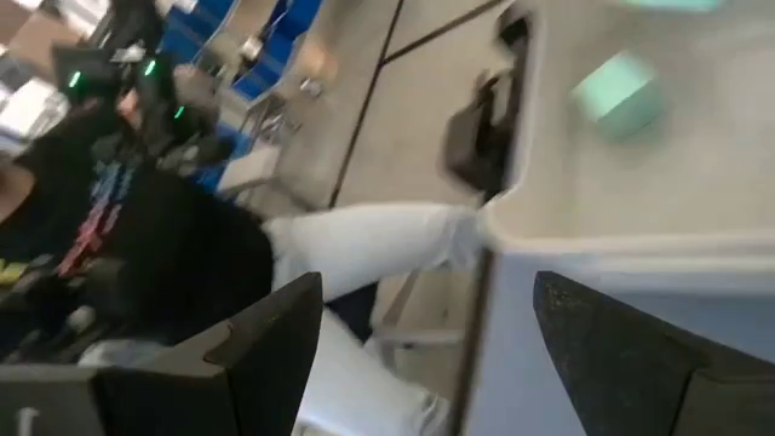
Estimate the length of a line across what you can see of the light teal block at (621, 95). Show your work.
Actual size ≈ 4.2 cm
Edges: (600, 68), (645, 125)
Apparent size = sqrt((645 - 600)^2 + (125 - 68)^2) = 73 px
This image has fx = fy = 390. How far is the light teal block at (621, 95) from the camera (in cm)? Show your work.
Depth = focal length * actual size / apparent size = 390 * 4.2 / 73 = 22.4 cm
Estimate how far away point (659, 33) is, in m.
0.239
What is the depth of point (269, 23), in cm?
272.0
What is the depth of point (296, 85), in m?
2.772
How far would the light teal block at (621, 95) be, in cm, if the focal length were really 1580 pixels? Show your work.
Depth = focal length * actual size / apparent size = 1580 * 4.2 / 73 = 90.9 cm
